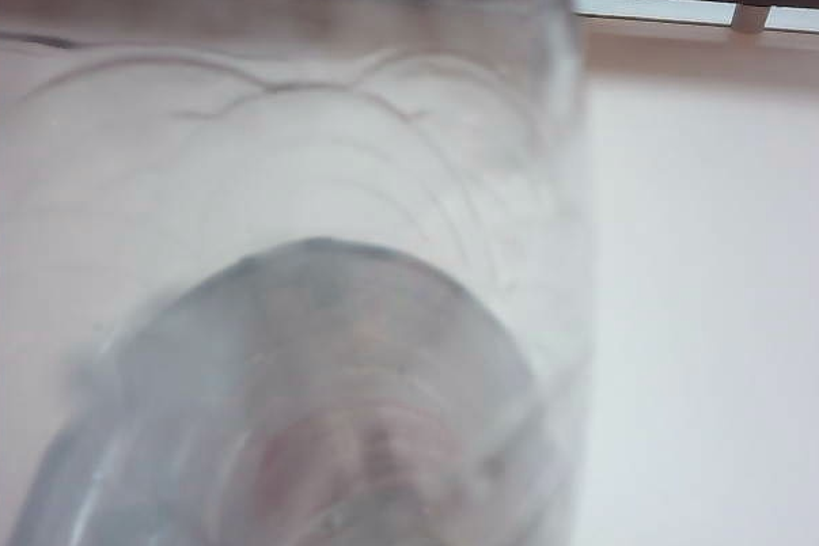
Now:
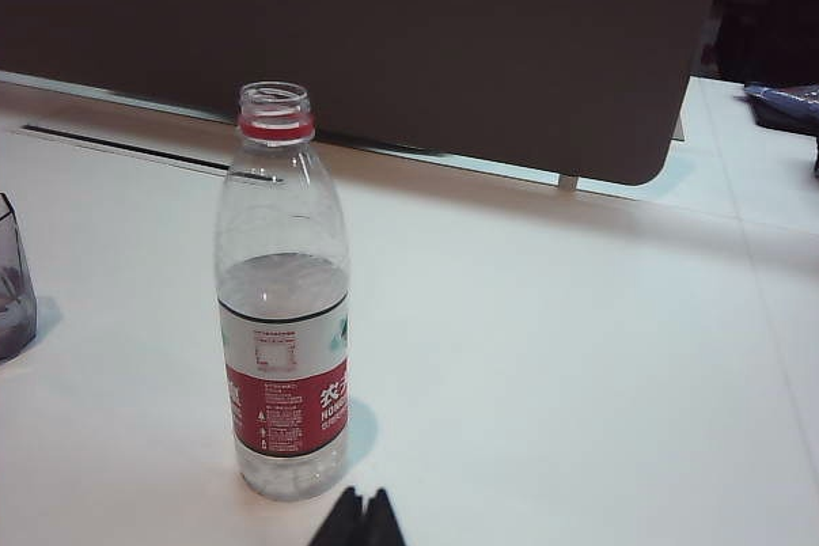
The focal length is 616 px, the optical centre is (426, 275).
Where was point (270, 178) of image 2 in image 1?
out of view
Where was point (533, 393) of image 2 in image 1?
out of view
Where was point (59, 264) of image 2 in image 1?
out of view
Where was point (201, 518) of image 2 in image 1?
out of view
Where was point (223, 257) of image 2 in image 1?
out of view
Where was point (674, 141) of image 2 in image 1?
out of view
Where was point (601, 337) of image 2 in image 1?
out of view
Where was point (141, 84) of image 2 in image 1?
out of view
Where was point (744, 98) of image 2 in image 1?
out of view
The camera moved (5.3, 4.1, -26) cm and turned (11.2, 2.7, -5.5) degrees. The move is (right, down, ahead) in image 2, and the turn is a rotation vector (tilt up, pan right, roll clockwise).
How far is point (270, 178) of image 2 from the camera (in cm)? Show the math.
In image 1: out of view, so can't triangulate
Depth by eye ≈ 27.4 cm
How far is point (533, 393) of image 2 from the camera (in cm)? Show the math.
In image 1: out of view, so can't triangulate
Depth by eye ≈ 45.6 cm
